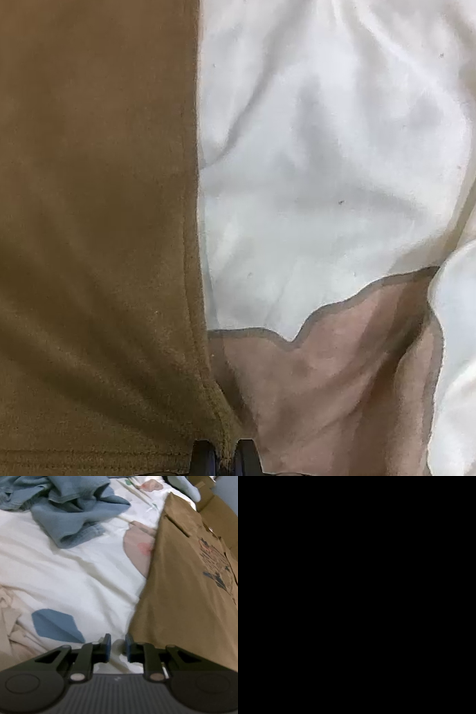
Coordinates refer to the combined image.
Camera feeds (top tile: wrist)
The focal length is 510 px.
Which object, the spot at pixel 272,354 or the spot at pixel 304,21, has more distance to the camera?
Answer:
The spot at pixel 304,21.
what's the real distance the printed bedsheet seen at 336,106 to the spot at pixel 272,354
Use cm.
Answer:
About 9.5 centimetres.
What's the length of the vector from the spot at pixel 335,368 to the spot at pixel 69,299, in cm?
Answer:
Roughly 9.4 centimetres in a straight line.
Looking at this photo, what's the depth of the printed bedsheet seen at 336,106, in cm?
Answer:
It's 18.9 centimetres away.
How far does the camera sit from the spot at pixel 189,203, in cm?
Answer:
About 17.8 centimetres from the camera.
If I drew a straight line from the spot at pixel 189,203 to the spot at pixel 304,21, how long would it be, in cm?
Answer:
That's roughly 9.6 centimetres.
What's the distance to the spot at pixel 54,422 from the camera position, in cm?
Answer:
It's about 16.6 centimetres away.
